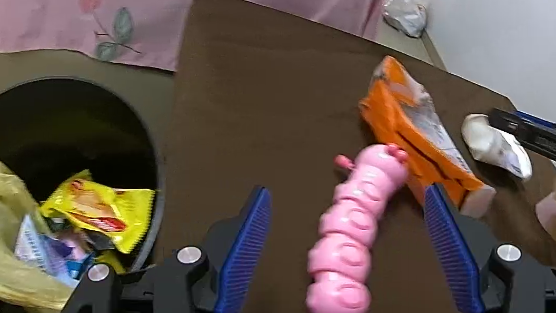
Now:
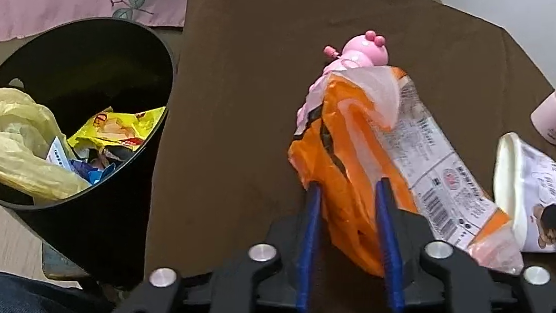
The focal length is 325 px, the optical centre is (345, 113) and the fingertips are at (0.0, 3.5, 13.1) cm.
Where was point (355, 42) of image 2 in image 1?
[372, 155]
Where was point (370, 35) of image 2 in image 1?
[391, 148]
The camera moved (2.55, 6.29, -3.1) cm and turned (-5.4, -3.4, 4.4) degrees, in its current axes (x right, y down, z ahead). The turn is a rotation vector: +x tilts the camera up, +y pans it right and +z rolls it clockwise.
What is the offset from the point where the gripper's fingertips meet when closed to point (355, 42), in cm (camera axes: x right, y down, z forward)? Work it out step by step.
Match in image 1: (372, 155)
Lens distortion: small
With the camera's turn undone = (372, 155) rotated by (5.4, 3.4, -4.4) degrees = (393, 121)
Disparity in y = 121 - 42 = 79 px
Pixels from centre = 121 - 113 = 8 px
Depth = (focal length × move down - pixels from centre × move ahead) / disparity = (325 × 6.29 - 8 × (-3.1)) / 79 = (2044.25 - (-24.8)) / 79 = 2069.05 / 79 = 26.2 cm
Right of the camera = (x - centre x) × depth / focal length = (355 - 345) × 26.2 / 325 = 0.8 cm
Down from the camera = (y - centre y) × depth / focal length = (42 - 113) × 26.2 / 325 = -5.7 cm
From the fingertips = (right, down, depth) - fingertips = (0.8, -5.7, 26.2) - (0.0, 3.5, 13.1) = (0.8, -9.2, 13.1) cm
Would closing now pinch that exact spot? no
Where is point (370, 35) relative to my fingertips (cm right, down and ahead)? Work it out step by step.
Match in image 1: (391, 148)
Lens distortion: small
With the camera's turn undone = (391, 148) rotated by (5.4, 3.4, -4.4) degrees = (412, 113)
Disparity in y = 113 - 35 = 78 px
Pixels from centre = 113 - 113 = 0 px
Depth = (focal length × move down - pixels from centre × move ahead) / disparity = (325 × 6.29 - 0 × (-3.1)) / 78 = (2044.25 - 0) / 78 = 2044.25 / 78 = 26.2 cm
Right of the camera = (x - centre x) × depth / focal length = (370 - 345) × 26.2 / 325 = 2.0 cm
Down from the camera = (y - centre y) × depth / focal length = (35 - 113) × 26.2 / 325 = -6.3 cm
From the fingertips = (right, down, depth) - fingertips = (2.0, -6.3, 26.2) - (0.0, 3.5, 13.1) = (2.0, -9.8, 13.1) cm
Would closing now pinch that exact spot? no
